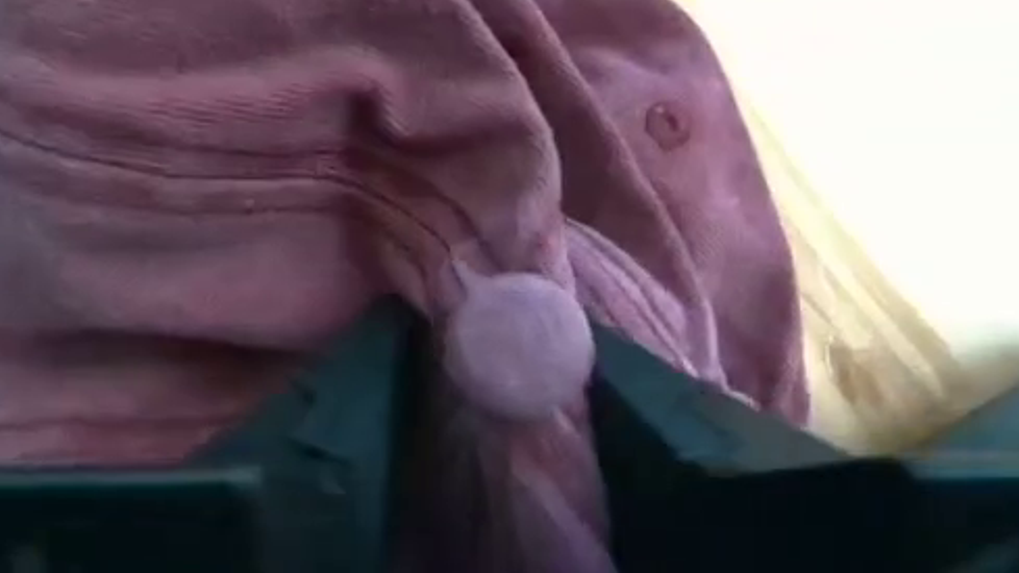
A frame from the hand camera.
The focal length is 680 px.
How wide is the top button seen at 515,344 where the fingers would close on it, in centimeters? 1.8 centimeters.
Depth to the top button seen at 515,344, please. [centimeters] 7.6 centimeters.
